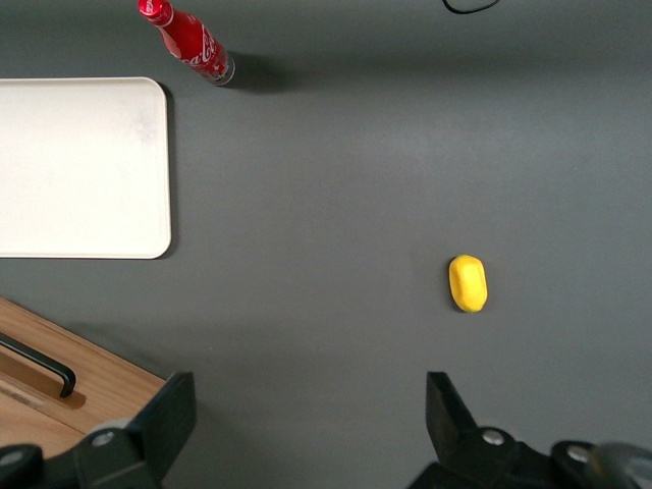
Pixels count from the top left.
[request] What planar nudge makes the fingers point straight at the bottle? Measure in cm.
[reply] 15.4 centimeters to the left, 24.8 centimeters up
[request] How far should I advance the hand so its fingertips are level with the bottle? Measure in cm.
[reply] About 32.4 centimeters
